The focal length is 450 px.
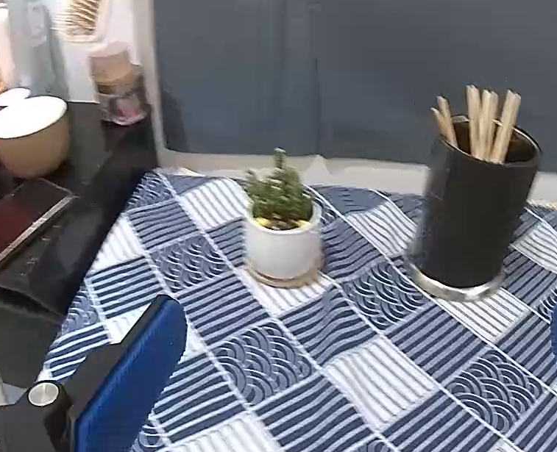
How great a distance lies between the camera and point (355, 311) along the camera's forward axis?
0.435 meters

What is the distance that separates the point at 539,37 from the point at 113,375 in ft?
1.969

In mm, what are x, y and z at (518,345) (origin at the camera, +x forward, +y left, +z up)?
(389, -227, -123)

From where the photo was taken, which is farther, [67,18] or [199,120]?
[199,120]

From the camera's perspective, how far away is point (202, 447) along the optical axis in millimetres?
326

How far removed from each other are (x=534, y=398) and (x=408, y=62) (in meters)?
0.422

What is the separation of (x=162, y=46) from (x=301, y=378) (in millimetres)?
452

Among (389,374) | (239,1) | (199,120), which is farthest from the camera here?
(199,120)

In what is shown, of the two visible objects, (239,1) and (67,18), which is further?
(239,1)

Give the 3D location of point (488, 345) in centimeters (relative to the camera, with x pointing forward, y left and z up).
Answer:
(39.2, -19.6, -12.0)

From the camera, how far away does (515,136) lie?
15.83 inches

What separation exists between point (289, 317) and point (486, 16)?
42.6 cm

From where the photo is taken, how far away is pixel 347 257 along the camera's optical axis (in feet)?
1.600

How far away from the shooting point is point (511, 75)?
0.518 m

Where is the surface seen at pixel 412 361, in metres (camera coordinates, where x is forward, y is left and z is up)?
(0.387, -0.116, -0.125)

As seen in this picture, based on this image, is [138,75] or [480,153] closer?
[480,153]

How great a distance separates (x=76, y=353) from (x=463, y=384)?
1.157 feet

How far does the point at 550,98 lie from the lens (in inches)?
20.77

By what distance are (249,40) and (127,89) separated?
175mm

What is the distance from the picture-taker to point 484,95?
1.342ft

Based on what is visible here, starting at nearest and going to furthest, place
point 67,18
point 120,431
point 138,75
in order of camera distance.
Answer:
point 120,431, point 67,18, point 138,75

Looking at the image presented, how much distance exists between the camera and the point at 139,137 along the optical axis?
602 mm

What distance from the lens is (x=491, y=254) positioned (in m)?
0.411
